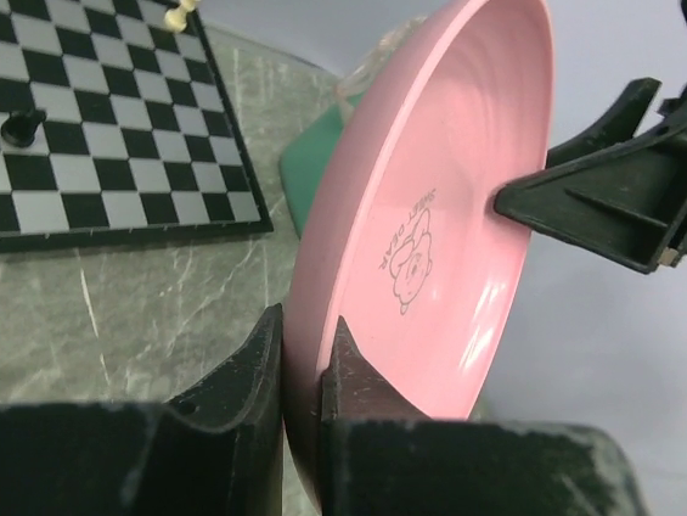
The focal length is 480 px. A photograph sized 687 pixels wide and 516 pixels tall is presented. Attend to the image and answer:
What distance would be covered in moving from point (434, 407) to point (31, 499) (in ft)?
0.70

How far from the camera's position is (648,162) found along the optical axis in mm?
230

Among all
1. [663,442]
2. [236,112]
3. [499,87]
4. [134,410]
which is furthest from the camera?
[663,442]

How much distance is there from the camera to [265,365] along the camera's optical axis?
0.10 m

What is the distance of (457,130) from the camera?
0.19 m

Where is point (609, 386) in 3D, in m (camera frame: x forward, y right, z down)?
(0.734, 0.409, 0.197)

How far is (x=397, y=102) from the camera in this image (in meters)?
0.10

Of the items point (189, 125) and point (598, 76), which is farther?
point (598, 76)

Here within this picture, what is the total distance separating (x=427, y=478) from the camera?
3.1cm

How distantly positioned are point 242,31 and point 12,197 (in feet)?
1.46

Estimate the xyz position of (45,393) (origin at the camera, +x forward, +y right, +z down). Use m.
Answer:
(0.354, -0.229, 0.104)

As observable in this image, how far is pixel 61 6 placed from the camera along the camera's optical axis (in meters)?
0.47

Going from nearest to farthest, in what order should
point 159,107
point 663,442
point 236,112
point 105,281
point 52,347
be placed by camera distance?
point 52,347 < point 105,281 < point 159,107 < point 236,112 < point 663,442

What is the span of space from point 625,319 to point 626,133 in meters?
0.53

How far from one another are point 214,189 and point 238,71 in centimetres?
22.8

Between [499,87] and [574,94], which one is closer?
[499,87]

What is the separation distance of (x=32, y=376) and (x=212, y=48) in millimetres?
445

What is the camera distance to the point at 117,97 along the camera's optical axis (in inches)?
18.59

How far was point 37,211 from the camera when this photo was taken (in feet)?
1.24

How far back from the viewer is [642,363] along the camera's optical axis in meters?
0.71

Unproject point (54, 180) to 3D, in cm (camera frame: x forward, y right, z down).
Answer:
(39.6, -24.6, -6.6)

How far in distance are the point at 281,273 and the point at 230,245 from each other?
7.5cm

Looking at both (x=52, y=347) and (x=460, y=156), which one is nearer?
(x=460, y=156)
